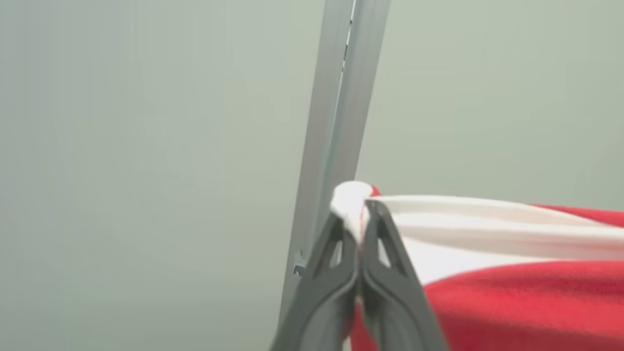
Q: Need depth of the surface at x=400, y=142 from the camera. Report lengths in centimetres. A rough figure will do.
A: 49 cm.
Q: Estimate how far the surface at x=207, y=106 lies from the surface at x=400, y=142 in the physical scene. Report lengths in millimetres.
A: 222 mm.
